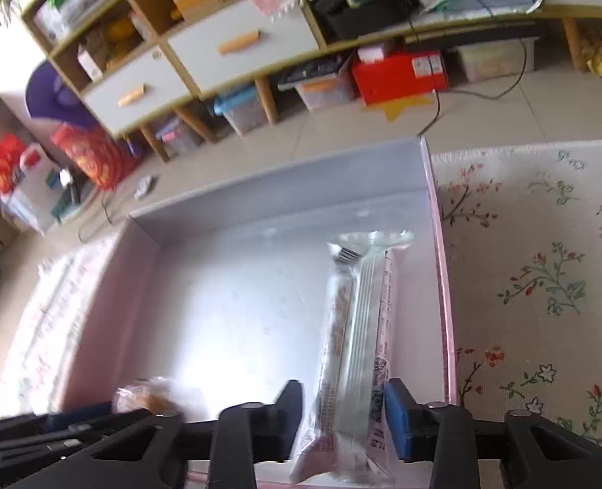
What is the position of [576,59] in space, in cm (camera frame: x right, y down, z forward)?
(67.1, -50.8, 70.7)

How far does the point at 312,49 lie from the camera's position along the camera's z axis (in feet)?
2.813

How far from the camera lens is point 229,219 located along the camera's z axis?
0.974 ft

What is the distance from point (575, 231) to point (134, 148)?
4.421 feet

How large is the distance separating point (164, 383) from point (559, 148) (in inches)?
12.71

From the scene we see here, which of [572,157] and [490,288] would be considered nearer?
[490,288]

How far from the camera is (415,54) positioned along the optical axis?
0.808 m

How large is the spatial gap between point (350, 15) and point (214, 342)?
0.790 meters

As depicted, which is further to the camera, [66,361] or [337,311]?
[66,361]

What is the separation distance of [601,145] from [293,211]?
239mm

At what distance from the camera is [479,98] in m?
0.799

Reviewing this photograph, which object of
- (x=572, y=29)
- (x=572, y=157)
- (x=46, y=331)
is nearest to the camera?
(x=572, y=157)

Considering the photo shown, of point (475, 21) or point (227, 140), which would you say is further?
point (227, 140)

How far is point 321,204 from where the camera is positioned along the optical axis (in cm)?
27.2

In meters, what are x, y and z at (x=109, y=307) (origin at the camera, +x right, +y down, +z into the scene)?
(-0.152, 0.044, 0.272)

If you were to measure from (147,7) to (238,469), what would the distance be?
1096 mm

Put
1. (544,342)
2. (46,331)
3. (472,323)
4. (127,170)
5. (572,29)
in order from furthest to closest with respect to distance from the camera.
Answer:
1. (127,170)
2. (572,29)
3. (46,331)
4. (472,323)
5. (544,342)

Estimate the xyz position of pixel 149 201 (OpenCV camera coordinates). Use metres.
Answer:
(-0.484, -0.146, 1.151)

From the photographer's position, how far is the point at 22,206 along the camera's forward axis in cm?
140.8

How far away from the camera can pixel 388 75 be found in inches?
34.07

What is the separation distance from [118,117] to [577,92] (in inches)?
50.87

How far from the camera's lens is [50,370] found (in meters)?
0.318

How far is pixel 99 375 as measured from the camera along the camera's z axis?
0.245 m
